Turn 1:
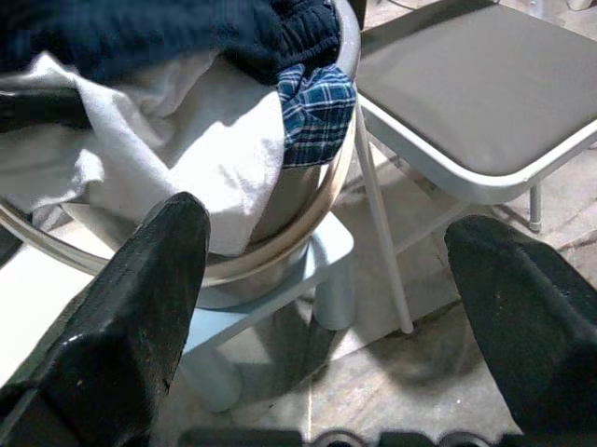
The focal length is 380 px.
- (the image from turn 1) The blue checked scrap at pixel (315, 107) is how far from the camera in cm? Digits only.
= 24.1
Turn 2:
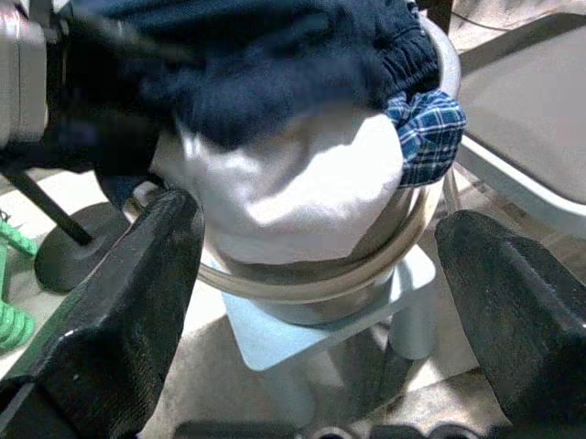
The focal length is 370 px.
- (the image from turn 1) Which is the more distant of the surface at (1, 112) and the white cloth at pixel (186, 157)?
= white cloth at pixel (186, 157)
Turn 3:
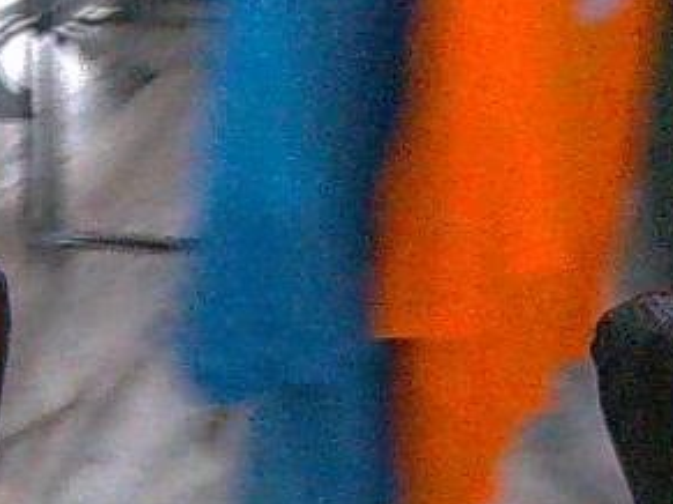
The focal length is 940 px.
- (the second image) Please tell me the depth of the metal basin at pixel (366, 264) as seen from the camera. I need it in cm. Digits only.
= 34.4
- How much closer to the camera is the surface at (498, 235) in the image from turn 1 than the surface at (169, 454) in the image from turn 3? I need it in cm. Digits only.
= 85.6
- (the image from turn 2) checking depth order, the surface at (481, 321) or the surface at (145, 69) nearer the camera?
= surface at (481, 321)
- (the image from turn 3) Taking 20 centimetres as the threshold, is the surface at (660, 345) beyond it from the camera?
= no
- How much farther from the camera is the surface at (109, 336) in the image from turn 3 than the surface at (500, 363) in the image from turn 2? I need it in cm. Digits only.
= 98.5
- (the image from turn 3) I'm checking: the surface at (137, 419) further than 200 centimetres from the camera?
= no
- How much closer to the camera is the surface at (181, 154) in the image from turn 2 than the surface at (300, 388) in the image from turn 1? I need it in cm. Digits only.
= 50.0
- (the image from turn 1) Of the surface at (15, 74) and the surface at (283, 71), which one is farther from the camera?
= surface at (283, 71)
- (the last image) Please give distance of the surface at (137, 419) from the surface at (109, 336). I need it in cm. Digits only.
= 13.2
